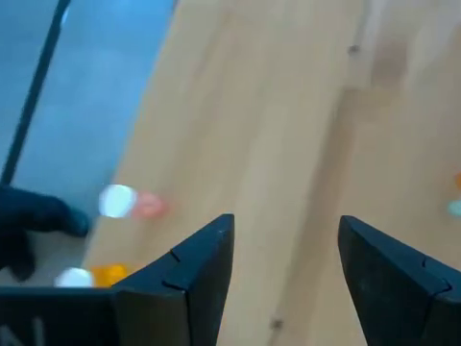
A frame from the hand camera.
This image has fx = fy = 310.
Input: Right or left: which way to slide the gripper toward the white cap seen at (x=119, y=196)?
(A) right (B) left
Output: B
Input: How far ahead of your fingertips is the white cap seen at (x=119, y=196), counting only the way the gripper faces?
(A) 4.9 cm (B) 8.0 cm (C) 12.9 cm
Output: C
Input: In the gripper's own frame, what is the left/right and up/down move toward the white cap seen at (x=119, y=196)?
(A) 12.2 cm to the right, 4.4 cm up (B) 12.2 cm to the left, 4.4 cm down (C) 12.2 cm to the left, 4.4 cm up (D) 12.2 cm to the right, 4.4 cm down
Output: B
